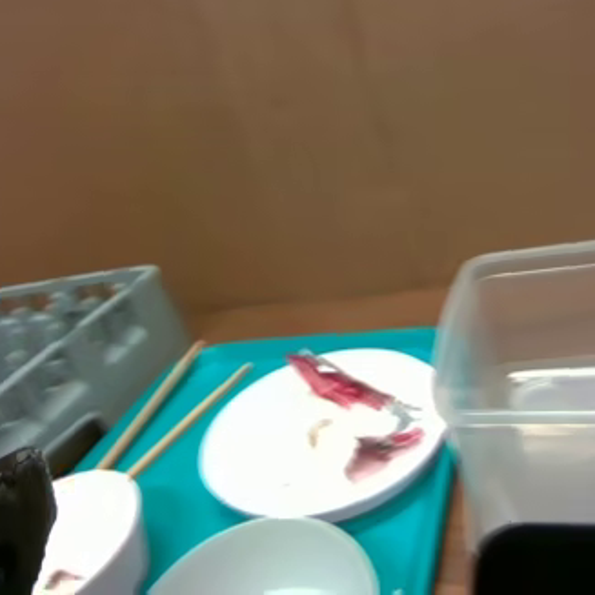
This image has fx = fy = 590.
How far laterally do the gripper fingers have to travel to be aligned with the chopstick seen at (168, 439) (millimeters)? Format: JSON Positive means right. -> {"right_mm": -139}
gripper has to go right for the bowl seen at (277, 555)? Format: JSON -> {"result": false}
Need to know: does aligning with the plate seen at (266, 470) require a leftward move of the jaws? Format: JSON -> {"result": true}
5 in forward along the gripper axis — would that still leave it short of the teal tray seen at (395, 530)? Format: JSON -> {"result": true}
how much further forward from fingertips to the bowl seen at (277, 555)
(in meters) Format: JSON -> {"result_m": 0.155}
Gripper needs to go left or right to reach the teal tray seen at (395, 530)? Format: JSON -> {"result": "right"}
